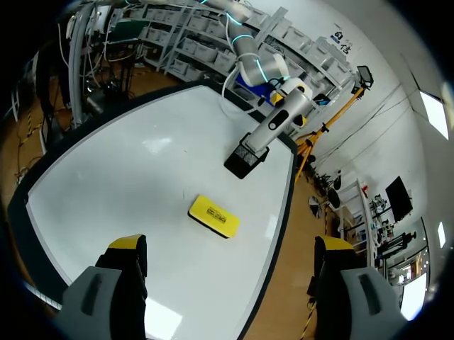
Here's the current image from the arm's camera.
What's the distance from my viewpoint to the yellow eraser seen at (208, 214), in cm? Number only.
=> 30.2
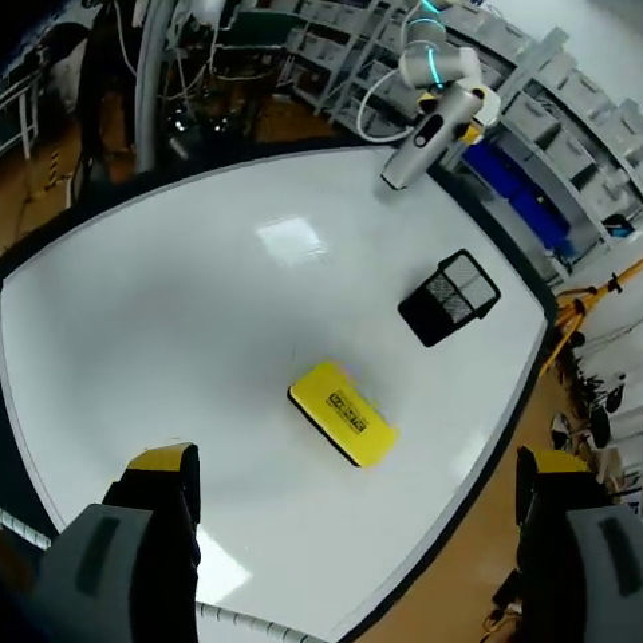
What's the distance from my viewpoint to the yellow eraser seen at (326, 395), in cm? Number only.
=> 26.0
